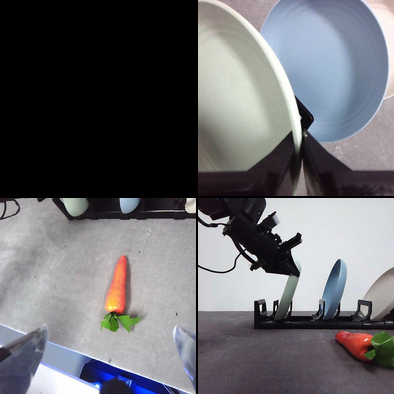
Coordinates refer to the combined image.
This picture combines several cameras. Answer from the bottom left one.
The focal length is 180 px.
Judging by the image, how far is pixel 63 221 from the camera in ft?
1.82

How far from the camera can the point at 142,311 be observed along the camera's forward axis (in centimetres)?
37.8

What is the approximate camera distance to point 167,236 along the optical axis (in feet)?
1.32

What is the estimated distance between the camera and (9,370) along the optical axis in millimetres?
91

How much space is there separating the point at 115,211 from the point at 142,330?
0.976ft

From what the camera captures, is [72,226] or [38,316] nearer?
[38,316]

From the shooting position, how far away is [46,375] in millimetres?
424

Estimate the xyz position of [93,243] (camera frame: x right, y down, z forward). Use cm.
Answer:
(-1.1, -13.9, 48.4)

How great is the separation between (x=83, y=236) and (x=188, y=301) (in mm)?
319

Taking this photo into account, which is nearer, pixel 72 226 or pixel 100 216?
pixel 100 216

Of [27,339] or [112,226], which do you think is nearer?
[27,339]

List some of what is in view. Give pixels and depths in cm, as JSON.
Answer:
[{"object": "carrot", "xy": [116, 286], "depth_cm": 38.6}]

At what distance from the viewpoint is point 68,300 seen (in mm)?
465

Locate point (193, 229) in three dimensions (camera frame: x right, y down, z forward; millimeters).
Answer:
(204, -142, 381)

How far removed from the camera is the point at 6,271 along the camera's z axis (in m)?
0.60

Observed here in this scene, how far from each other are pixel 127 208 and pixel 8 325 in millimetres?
424

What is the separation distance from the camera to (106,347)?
390 millimetres

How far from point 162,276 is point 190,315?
0.10m
